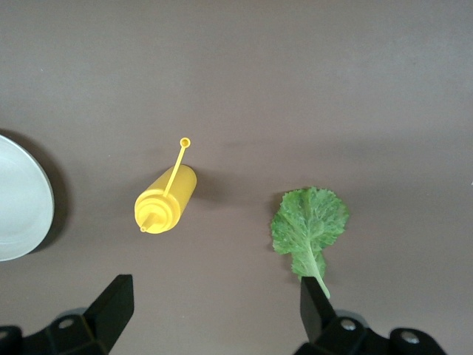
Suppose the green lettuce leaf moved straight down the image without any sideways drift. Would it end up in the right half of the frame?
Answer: Yes
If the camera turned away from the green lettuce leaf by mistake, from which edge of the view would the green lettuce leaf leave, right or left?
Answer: Right
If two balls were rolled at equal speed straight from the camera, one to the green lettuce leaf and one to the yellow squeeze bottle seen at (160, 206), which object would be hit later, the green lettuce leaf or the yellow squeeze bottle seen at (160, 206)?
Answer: The green lettuce leaf
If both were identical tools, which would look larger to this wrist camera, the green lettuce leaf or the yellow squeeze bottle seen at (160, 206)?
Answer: The yellow squeeze bottle
